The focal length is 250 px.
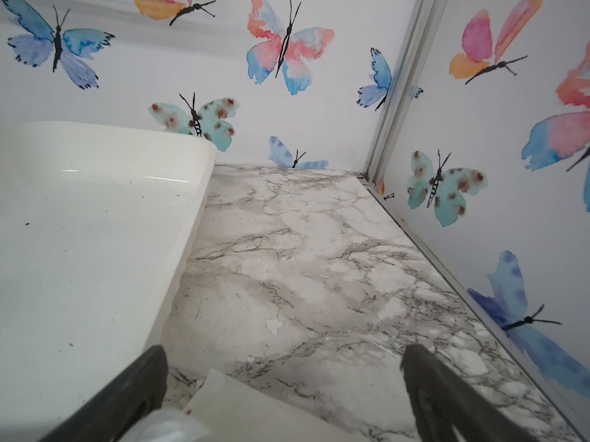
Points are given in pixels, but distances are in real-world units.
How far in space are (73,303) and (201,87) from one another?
36.0 cm

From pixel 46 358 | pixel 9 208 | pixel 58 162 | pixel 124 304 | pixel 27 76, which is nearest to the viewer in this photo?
pixel 46 358

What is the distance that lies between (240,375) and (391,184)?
0.457 meters

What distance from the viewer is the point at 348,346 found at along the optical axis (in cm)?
22.0

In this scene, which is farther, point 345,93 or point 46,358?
point 345,93

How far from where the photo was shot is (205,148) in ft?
1.113

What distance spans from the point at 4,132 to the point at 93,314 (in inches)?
9.13

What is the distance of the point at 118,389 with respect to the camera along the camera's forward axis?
0.067 metres

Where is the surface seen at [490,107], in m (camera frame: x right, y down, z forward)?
(0.265, -0.145, 0.355)

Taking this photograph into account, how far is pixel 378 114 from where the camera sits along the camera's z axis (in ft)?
1.726

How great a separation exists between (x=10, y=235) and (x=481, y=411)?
1.228 feet

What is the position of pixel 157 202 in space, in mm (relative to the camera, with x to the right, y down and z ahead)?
(-185, -23, 320)

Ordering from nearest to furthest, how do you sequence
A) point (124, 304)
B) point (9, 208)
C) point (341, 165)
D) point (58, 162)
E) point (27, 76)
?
1. point (124, 304)
2. point (9, 208)
3. point (58, 162)
4. point (27, 76)
5. point (341, 165)

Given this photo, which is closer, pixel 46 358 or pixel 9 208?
pixel 46 358

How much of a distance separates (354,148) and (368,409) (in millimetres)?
467

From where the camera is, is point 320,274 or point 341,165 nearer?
point 320,274

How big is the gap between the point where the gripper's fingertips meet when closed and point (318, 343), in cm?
13.1

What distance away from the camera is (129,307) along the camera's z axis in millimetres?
200

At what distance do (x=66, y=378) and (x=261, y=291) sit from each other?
0.497 ft

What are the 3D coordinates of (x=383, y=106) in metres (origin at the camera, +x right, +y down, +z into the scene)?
(0.178, -0.217, 0.514)

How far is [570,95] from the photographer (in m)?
0.279

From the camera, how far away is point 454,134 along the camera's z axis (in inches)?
15.92

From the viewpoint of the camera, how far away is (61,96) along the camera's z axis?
1.222 ft

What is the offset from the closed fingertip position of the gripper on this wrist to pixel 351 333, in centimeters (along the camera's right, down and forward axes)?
(5.6, 4.5, 13.4)

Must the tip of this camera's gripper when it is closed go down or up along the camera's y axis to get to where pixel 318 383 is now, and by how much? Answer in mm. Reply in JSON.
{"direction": "down", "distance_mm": 65}

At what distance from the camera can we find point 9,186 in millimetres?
254

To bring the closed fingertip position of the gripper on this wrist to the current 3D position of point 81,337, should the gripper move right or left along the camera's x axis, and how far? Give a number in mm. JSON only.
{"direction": "left", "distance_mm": 154}
